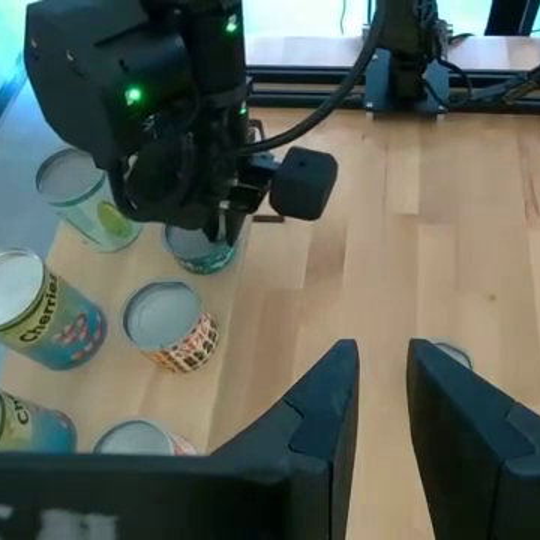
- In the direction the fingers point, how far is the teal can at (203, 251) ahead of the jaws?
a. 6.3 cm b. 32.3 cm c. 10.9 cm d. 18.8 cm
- b. 32.3 cm
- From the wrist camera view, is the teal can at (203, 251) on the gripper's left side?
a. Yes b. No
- a. Yes
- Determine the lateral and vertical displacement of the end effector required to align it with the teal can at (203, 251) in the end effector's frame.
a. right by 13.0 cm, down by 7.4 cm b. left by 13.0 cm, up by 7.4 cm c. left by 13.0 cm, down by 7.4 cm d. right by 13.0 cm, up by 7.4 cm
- c. left by 13.0 cm, down by 7.4 cm
